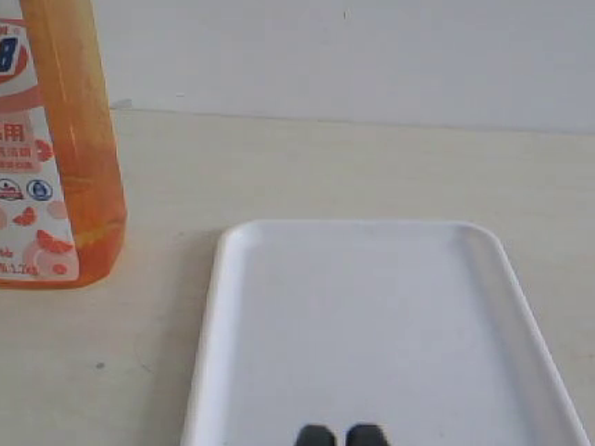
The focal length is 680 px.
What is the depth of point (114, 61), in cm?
63.7
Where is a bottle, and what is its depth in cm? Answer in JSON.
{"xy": [7, 86], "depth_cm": 35.4}
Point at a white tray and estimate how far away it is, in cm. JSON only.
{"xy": [398, 326], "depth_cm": 41.6}
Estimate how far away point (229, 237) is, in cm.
47.3
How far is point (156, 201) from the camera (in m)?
0.526
